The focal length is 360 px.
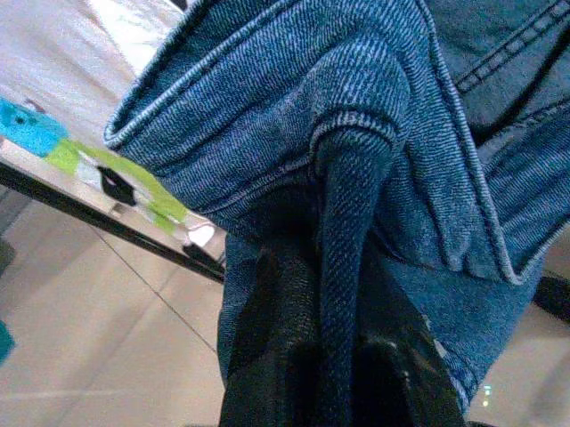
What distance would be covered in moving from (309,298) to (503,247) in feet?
0.197

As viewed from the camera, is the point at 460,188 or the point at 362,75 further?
the point at 460,188

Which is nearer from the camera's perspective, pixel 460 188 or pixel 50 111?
pixel 460 188

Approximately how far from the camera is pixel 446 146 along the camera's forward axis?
0.078 meters

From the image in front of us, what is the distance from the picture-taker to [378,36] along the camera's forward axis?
62 mm

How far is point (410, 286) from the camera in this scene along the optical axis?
10.6 centimetres

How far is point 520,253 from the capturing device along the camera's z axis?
4.16 inches

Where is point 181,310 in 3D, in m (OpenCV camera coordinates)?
(-0.268, 0.242, 0.914)

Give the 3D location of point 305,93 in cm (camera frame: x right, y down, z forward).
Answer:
(0.3, -2.3, 6.8)

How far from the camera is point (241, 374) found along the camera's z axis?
5.9 centimetres

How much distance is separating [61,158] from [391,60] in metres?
0.581

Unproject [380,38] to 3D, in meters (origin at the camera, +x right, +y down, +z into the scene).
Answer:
(0.016, -0.030, 0.062)

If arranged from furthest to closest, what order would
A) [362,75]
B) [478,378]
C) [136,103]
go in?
1. [478,378]
2. [136,103]
3. [362,75]

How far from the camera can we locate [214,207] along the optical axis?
3.69 inches

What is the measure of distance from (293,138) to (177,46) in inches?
1.25

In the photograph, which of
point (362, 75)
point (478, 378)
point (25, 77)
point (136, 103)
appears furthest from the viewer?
point (25, 77)

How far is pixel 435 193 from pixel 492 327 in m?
0.055

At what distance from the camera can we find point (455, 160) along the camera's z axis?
79mm

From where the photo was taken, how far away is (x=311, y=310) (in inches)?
2.39

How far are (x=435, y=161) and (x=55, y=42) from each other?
0.396m

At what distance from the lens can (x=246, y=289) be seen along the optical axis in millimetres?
110

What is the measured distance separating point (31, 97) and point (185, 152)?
0.448 meters

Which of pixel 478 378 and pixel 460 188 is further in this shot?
pixel 478 378
